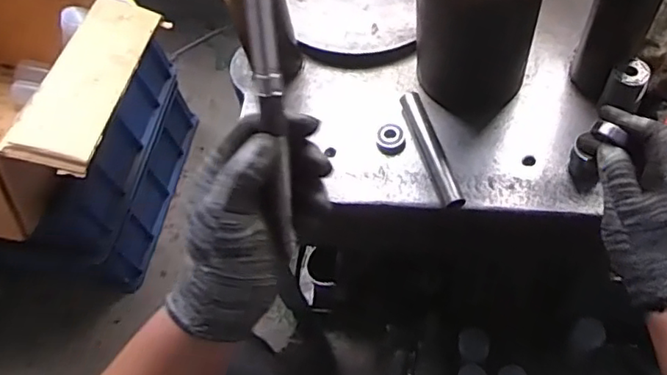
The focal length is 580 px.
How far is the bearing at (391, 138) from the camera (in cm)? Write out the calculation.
Endpoints: (391, 123), (391, 156)
Real size ≈ 3.8 cm
Size in pixels = 156 - 123 = 33 px
Distance = focal length * real size / size in pixels = 580 * 3.8 / 33 = 66.8 cm
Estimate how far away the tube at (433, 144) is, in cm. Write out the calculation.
Endpoints: (404, 93), (455, 207)
Real size ≈ 14.0 cm
Size in pixels = sqrt((455 - 404)^2 + (207 - 93)^2) = 125 px
Distance = focal length * real size / size in pixels = 580 * 14.0 / 125 = 65.0 cm
